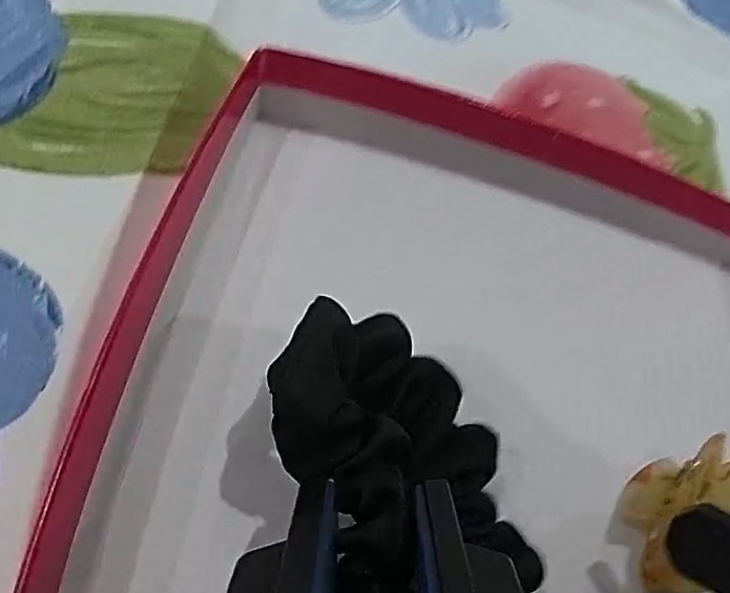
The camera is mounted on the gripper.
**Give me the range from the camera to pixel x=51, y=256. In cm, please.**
About 14.5 cm

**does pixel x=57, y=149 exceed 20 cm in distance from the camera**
No

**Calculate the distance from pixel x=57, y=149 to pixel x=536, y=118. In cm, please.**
About 16.6 cm

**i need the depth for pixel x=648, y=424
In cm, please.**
About 17.7 cm

